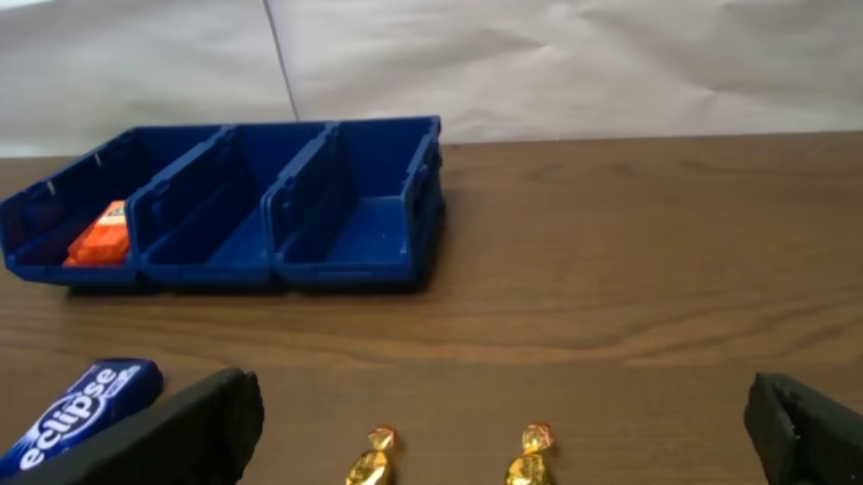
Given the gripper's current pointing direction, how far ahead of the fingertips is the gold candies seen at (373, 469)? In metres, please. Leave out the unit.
0.094
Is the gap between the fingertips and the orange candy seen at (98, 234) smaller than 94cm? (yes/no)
yes
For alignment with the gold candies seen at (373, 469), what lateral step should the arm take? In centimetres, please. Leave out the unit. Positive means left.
+7.0
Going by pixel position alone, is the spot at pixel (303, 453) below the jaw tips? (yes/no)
yes
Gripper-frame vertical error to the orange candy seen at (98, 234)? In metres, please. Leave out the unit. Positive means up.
-0.129
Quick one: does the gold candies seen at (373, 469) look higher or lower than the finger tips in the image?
lower
